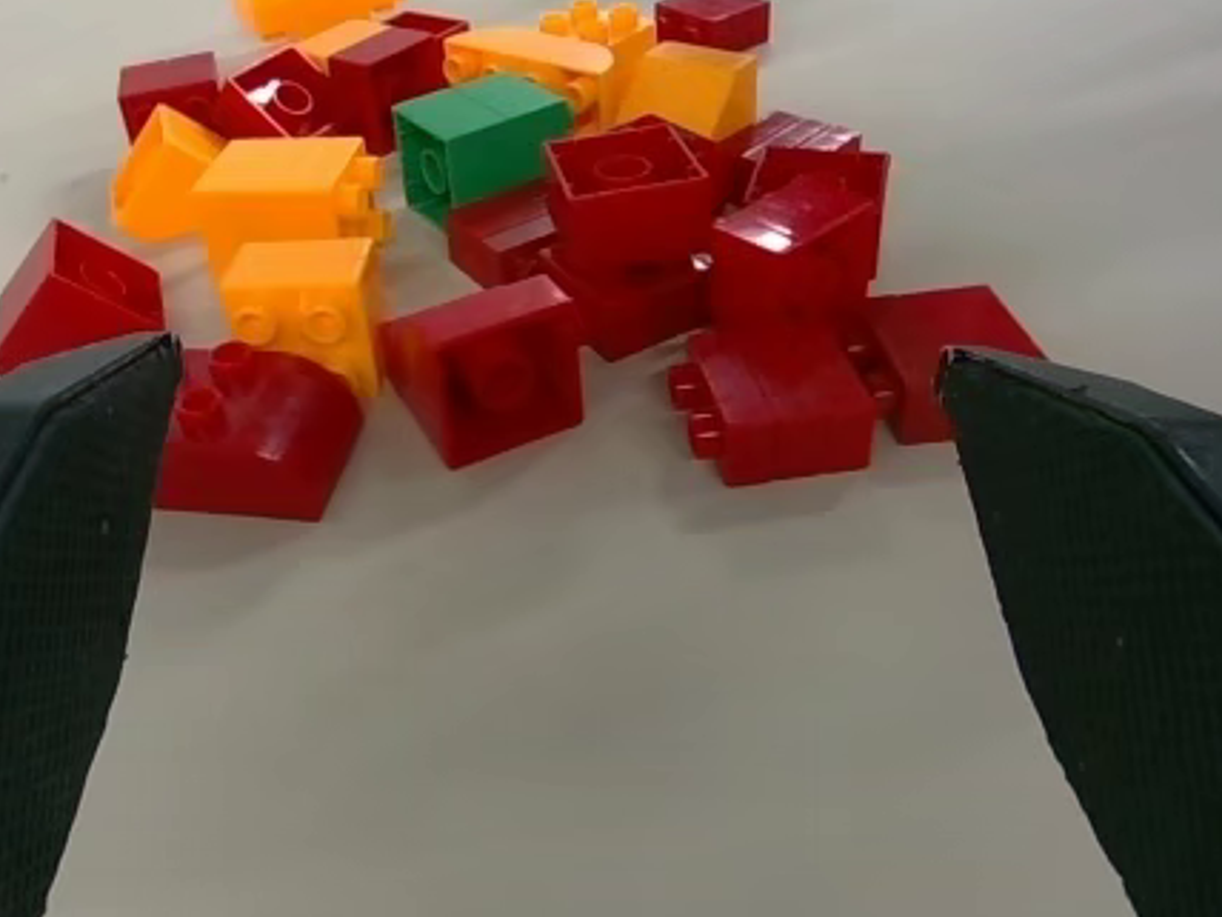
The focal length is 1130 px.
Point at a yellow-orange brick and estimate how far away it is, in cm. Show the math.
Position in the image: (301, 298)
Edge pixels: (228, 324), (379, 315)
Apparent size = sqrt((379 - 228)^2 + (324 - 315)^2) = 151 px
Physical size: about 3.1 cm
Distance = focal length * physical size / apparent size = 1130 * 3.1 / 151 = 23.2 cm
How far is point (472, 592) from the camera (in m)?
0.198
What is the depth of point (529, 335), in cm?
21.5
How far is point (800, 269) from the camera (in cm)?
22.7
